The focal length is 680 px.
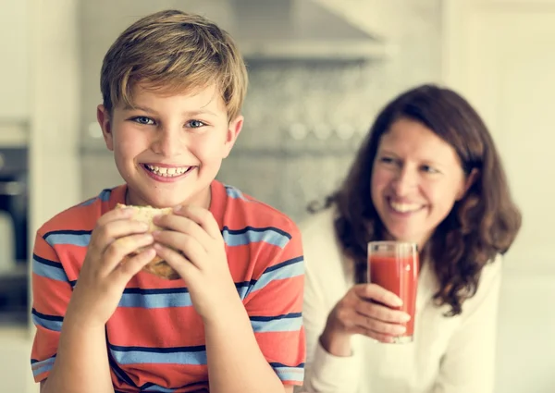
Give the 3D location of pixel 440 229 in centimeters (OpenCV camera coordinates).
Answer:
(44, 9, 183)

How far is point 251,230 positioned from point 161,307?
0.19 m

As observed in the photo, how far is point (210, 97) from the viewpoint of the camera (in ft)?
3.34

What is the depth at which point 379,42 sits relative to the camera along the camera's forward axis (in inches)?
121

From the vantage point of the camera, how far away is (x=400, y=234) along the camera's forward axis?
1.68 m

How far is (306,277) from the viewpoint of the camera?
5.61ft

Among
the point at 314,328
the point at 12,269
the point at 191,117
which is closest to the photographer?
the point at 191,117

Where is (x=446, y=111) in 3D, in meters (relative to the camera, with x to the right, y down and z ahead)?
(0.42, -0.21, 1.68)

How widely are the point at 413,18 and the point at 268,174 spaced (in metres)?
1.08

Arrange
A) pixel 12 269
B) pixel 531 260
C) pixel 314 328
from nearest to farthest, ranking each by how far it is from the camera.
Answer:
pixel 314 328, pixel 12 269, pixel 531 260

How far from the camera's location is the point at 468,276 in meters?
1.70

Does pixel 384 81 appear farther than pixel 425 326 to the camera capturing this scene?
Yes

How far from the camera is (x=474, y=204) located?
5.82 feet

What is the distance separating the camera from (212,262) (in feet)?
3.05

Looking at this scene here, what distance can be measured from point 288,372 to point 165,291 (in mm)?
232

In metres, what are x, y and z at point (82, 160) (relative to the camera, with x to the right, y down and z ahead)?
(-0.99, -0.18, 3.44)

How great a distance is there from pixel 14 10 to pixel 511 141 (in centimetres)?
237

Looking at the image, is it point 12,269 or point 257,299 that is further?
point 12,269

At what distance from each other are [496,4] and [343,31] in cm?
88

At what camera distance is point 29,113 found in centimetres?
278

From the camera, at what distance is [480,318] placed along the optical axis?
5.58 ft

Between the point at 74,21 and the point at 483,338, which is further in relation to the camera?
the point at 74,21

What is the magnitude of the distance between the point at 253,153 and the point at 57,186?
96cm
